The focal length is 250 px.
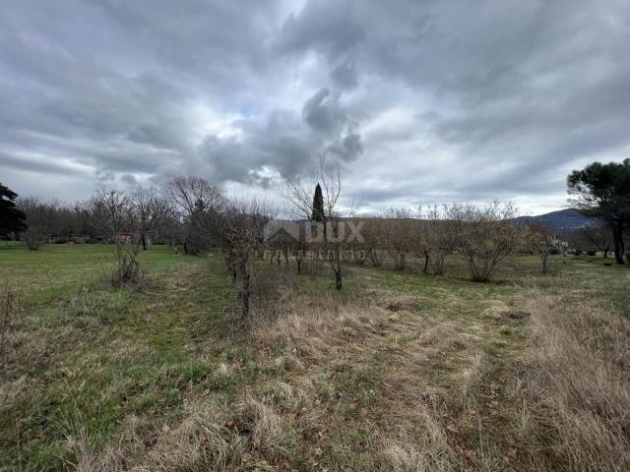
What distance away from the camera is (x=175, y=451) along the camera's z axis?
2.24 meters

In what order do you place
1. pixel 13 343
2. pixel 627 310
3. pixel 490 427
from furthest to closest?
pixel 627 310, pixel 13 343, pixel 490 427

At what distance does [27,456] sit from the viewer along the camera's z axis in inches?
94.4

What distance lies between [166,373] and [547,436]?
467cm

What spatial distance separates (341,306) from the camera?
22.9ft

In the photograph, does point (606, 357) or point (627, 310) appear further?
point (627, 310)

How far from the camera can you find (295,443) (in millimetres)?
2467

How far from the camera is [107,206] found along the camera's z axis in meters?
8.85

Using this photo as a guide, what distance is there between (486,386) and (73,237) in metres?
64.8

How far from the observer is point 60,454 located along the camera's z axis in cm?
237

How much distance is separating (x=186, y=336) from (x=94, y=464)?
11.1ft

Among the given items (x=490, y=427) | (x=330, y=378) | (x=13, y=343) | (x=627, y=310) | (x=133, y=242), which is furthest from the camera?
(x=133, y=242)

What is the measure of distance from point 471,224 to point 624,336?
10.6 m

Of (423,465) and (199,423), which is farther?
(199,423)

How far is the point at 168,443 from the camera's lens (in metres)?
2.39

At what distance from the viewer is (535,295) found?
863cm

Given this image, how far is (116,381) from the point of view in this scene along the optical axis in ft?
11.8

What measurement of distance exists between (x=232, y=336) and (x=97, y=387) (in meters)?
2.21

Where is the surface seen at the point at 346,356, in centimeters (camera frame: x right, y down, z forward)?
(52, 203, 424)

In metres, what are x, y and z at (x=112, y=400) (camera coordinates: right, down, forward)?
(-2.58, 2.11, 3.21)

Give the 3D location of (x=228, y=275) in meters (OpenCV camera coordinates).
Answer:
(-4.50, 2.08, 13.13)

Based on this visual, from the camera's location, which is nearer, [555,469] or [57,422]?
[555,469]

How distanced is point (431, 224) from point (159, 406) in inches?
652
